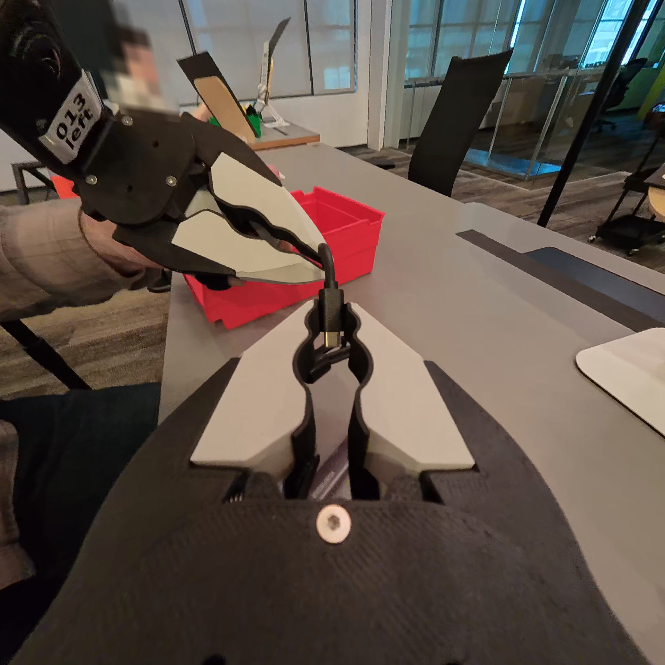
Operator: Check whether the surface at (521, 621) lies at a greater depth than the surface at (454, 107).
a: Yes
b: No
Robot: b
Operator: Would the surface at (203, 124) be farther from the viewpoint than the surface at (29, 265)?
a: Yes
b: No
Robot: b
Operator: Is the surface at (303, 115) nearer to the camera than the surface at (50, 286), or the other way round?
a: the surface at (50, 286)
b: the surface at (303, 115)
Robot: a
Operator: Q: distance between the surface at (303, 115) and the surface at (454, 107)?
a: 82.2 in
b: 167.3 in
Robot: b
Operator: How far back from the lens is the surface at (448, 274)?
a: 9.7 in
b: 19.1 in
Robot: b
